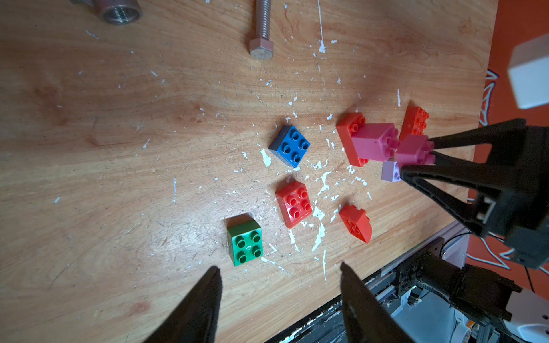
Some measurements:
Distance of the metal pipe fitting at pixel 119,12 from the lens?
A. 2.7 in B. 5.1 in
B. 5.1 in
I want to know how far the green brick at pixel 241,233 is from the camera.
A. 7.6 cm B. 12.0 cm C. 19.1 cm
C. 19.1 cm
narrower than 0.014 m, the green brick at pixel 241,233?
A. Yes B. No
B. No
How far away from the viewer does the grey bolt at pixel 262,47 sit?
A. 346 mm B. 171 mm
B. 171 mm
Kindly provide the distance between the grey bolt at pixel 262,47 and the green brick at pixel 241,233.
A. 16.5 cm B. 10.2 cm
A. 16.5 cm
